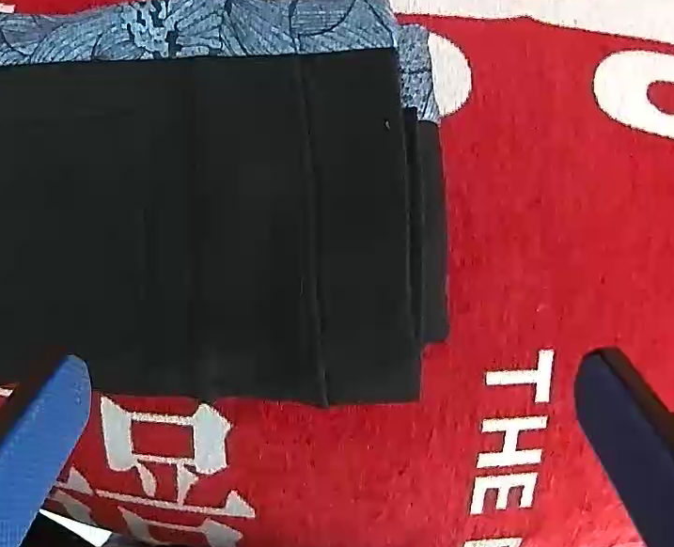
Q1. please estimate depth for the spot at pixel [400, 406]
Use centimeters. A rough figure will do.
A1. 31cm.

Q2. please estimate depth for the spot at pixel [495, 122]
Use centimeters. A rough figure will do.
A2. 31cm.

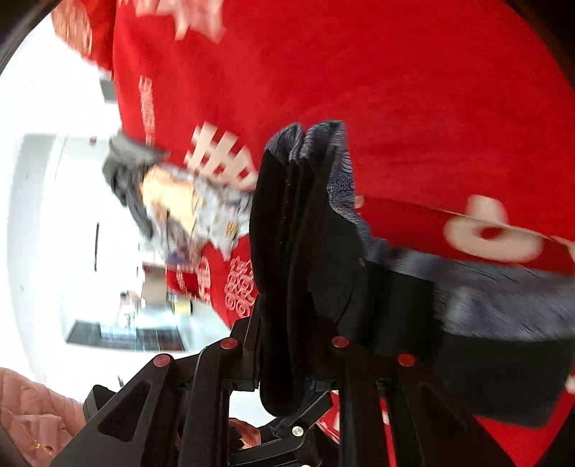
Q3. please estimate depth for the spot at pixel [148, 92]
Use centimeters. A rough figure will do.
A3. 32cm.

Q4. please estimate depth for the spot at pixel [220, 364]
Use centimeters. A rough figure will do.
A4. 7cm.

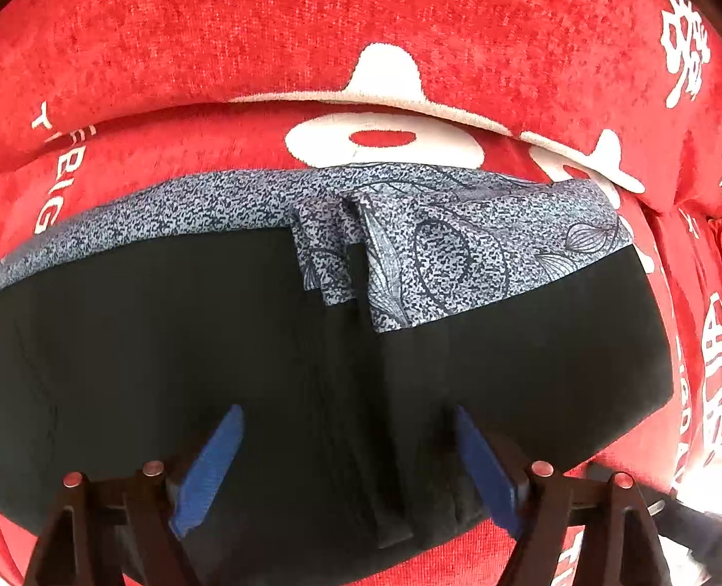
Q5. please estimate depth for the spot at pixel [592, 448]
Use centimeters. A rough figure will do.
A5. 11cm.

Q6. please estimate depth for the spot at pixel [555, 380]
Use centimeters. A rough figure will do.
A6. 13cm.

